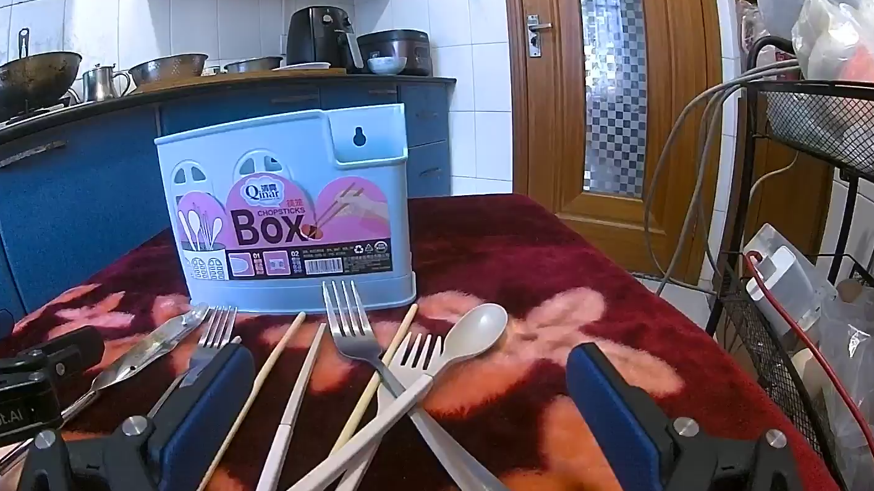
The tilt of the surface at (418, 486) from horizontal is 0 degrees.
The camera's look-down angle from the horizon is 20 degrees.
